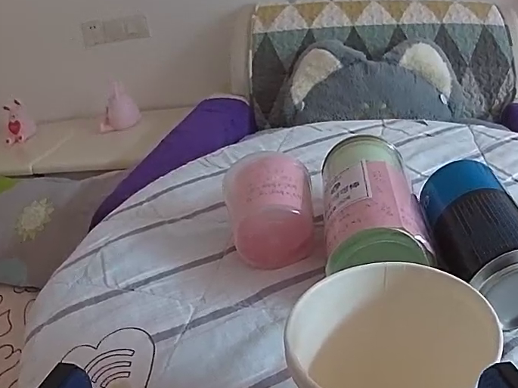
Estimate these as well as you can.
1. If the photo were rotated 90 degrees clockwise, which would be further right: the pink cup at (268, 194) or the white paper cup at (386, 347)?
The pink cup
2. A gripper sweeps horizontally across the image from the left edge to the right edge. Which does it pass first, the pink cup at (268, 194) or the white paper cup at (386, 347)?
The pink cup
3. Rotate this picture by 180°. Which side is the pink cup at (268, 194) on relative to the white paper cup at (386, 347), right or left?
Right
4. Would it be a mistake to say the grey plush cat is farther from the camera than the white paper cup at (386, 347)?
No
